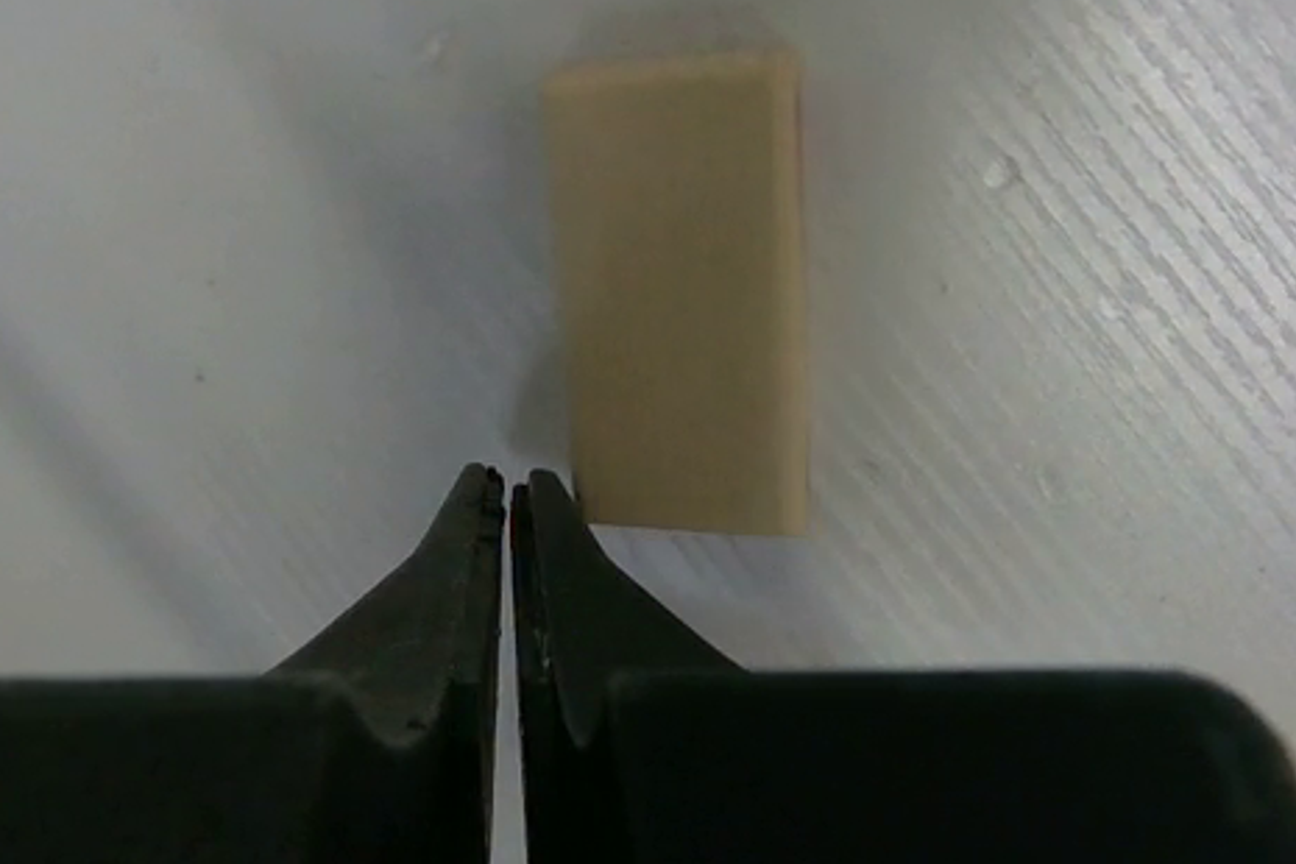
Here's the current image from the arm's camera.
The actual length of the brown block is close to 6.0 centimetres.
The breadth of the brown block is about 3.0 centimetres.
